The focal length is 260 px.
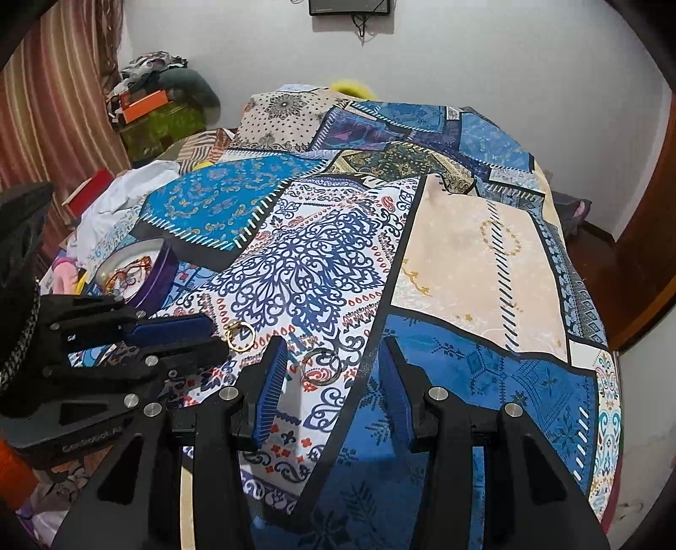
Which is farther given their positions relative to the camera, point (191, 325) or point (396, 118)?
point (396, 118)

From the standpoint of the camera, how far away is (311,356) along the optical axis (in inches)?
5.66

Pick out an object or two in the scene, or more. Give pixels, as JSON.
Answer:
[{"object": "silver ring", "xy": [321, 367]}]

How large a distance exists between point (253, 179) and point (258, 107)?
36.9cm

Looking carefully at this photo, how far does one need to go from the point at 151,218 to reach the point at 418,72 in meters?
1.353

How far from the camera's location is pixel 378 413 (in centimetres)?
11.4

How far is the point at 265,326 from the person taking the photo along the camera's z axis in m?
0.157

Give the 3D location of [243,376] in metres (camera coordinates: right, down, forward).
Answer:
(-0.033, 0.037, 0.092)

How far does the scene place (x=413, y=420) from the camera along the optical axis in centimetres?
6.9

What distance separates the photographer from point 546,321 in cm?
16.1

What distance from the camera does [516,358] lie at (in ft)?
0.466

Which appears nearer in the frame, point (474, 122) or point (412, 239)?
point (412, 239)

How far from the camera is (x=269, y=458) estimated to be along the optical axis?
0.095 metres

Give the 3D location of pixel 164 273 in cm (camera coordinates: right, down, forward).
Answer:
(-16.2, -0.6, 22.0)

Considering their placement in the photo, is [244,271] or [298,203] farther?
[298,203]

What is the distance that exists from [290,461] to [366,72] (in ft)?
4.937

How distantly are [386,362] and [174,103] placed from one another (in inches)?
69.64

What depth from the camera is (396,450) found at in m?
0.097
